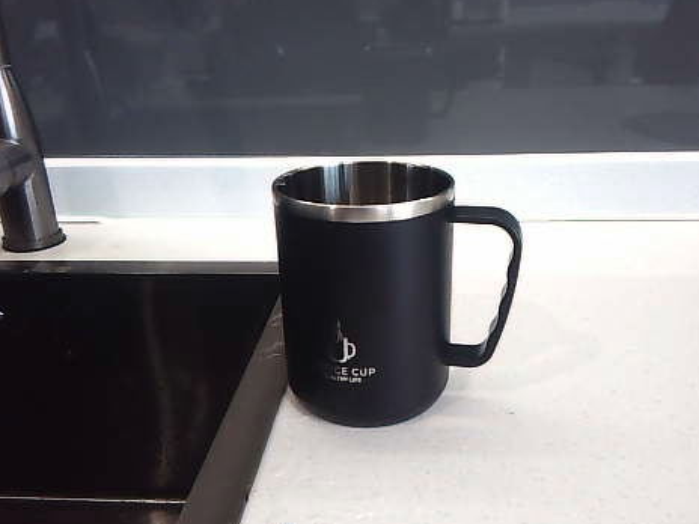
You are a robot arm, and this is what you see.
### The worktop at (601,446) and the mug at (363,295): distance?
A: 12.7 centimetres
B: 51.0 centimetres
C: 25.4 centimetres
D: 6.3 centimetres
A

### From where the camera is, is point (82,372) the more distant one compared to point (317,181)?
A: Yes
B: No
A

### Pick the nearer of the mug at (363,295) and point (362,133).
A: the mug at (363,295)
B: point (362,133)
A

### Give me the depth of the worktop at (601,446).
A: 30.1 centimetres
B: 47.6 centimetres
A

